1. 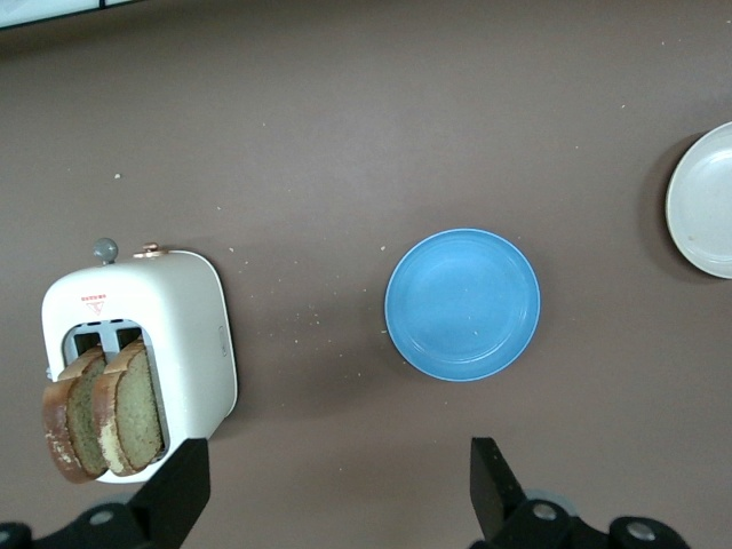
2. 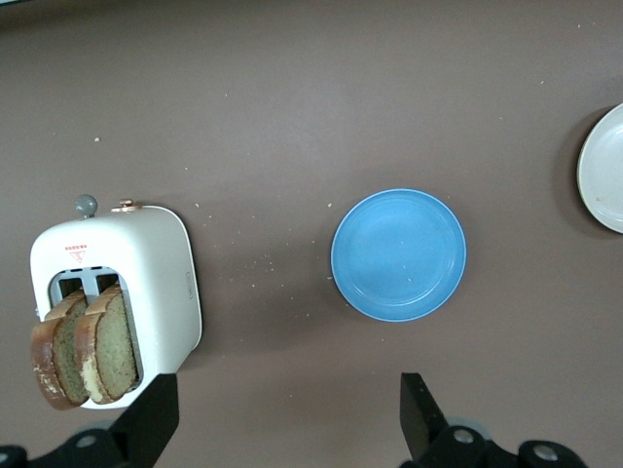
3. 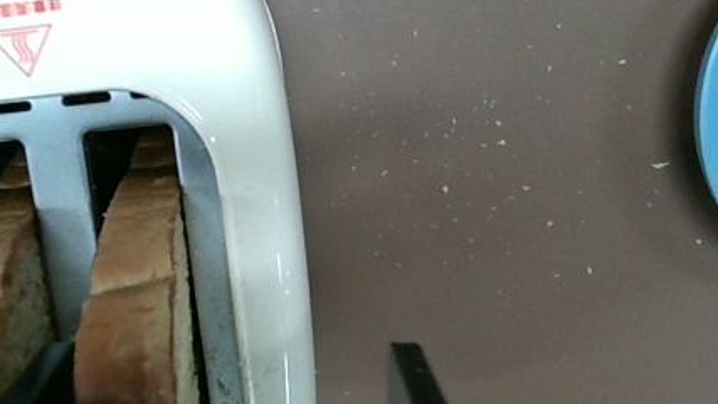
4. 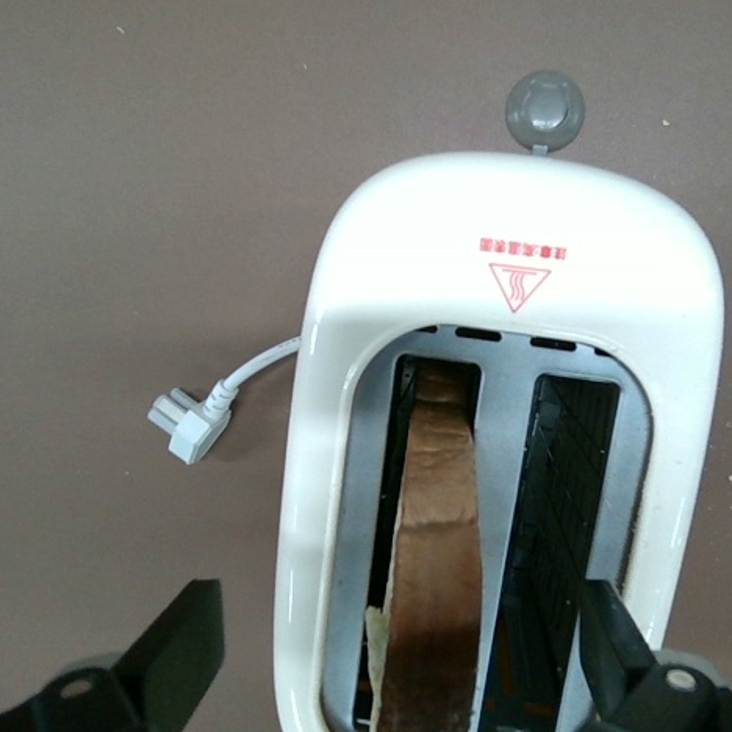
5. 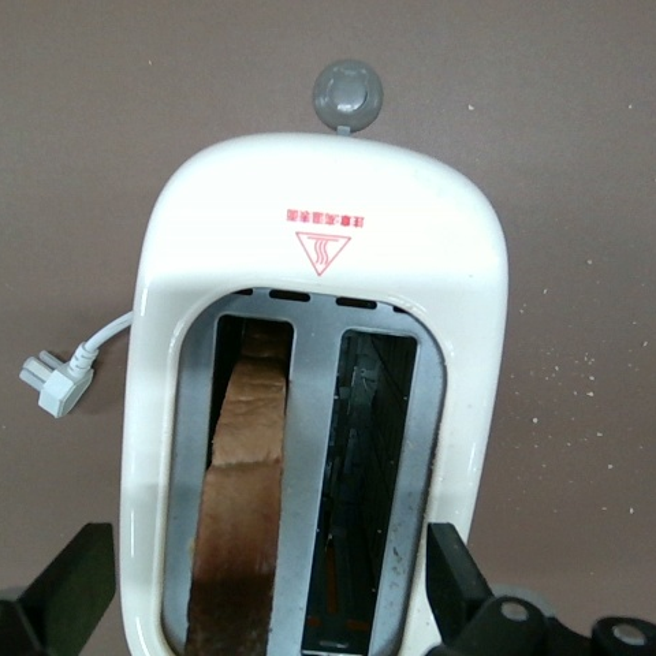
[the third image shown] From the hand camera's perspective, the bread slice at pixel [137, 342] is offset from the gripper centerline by 2.3 cm up.
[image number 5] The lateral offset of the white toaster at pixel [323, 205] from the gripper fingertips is 1.6 cm to the right.
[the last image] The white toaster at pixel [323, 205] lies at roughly 16.4 cm from the camera.
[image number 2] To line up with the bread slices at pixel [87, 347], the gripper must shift left.
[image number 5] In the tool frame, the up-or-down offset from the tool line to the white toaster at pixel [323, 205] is 10.1 cm up.
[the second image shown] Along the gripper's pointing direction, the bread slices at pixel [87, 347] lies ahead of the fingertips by 18.3 cm.
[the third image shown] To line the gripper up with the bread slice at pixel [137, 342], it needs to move 1.6 cm to the left.
